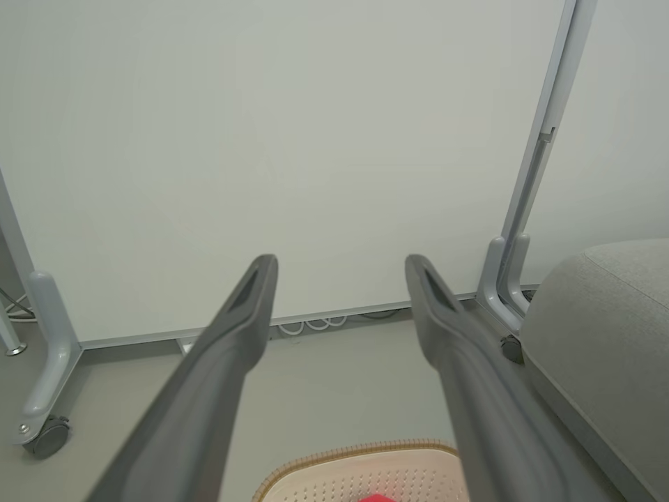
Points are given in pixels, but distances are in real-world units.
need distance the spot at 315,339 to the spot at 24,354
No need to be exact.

63 centimeters

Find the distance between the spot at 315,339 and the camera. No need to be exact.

83 centimeters

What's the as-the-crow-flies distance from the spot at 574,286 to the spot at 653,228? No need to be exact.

68 centimeters

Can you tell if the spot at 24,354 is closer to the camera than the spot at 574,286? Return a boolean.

False

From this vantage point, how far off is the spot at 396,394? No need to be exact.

69 centimeters

